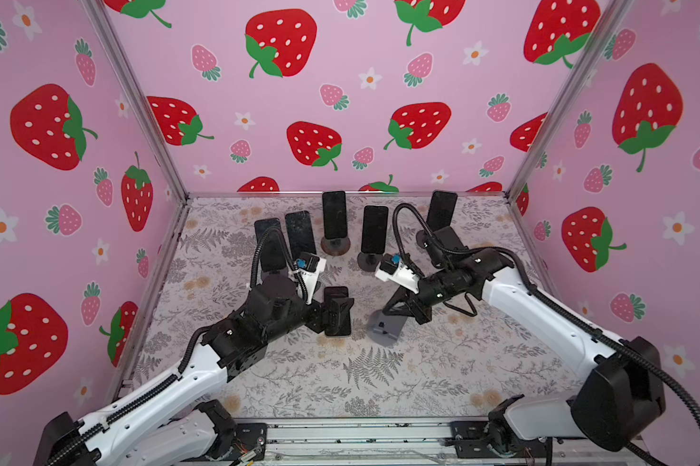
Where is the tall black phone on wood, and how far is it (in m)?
(335, 219), 1.008 m
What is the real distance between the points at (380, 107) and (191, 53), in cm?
53.3
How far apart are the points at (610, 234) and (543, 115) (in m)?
0.410
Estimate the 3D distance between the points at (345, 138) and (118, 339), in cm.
86.0
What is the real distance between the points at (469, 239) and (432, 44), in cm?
58.4
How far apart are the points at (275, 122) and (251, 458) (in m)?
0.873
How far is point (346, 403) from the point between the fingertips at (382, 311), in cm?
24.1
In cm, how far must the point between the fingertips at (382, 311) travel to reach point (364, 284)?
24.2
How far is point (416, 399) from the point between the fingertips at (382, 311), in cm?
24.2
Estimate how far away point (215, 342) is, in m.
0.540
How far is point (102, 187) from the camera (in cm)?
84.1
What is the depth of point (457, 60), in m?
0.919
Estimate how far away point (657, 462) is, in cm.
41.7
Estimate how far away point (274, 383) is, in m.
0.837
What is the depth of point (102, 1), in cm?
79.4
